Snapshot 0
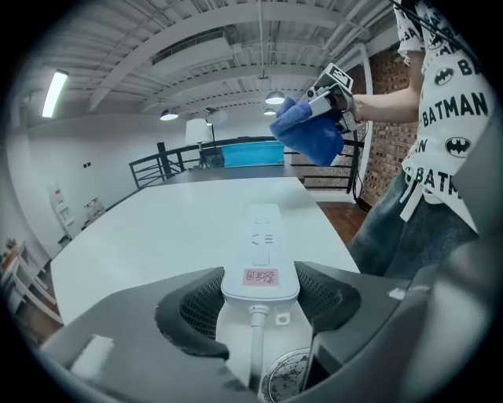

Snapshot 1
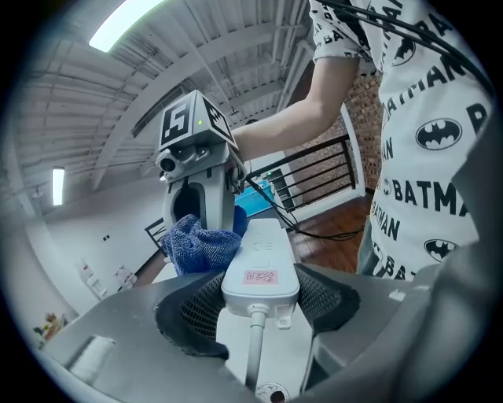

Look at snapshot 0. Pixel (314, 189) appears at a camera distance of 1842mm.
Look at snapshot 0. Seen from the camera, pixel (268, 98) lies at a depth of 2160mm.
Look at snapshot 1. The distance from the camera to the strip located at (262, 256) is 100mm.
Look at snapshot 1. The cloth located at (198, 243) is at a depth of 88mm.
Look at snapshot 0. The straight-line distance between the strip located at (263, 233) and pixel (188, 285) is 94mm.
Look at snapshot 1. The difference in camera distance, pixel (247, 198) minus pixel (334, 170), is -977mm.
